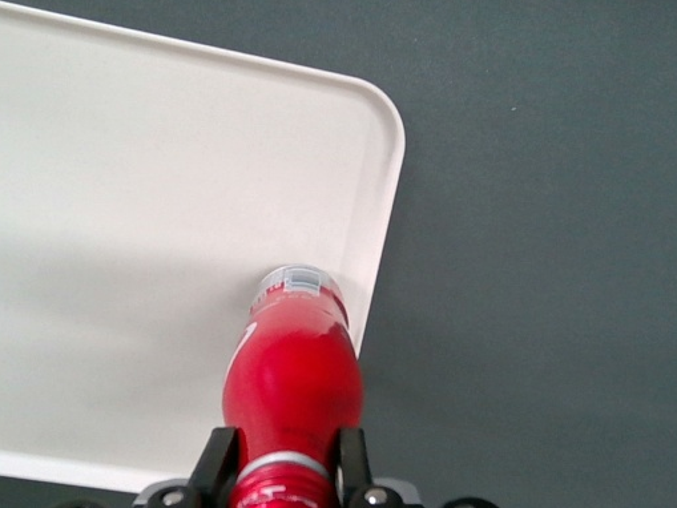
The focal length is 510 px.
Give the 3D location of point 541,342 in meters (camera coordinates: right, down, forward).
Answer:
(0.123, 0.054, 0.313)

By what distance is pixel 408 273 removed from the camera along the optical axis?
296mm

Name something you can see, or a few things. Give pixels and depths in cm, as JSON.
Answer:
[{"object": "tray", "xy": [83, 226], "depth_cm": 27.0}, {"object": "bottle", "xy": [290, 383], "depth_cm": 15.9}]

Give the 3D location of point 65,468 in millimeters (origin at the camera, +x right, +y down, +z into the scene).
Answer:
(-166, 131, 296)

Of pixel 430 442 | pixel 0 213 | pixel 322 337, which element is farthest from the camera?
pixel 430 442

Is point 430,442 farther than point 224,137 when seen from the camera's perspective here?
Yes

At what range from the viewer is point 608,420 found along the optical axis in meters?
0.329

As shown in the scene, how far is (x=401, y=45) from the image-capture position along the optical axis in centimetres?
27.1

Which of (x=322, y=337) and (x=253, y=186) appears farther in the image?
(x=253, y=186)

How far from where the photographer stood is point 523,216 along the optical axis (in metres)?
0.296

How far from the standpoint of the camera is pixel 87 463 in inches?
11.66

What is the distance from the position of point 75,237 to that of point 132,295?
44 mm

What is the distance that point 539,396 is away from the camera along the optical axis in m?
0.321

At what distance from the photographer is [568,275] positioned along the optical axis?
0.307 metres

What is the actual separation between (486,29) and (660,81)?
0.102m

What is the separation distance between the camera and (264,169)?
27.5cm

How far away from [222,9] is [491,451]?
0.985ft

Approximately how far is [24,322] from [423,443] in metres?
0.247
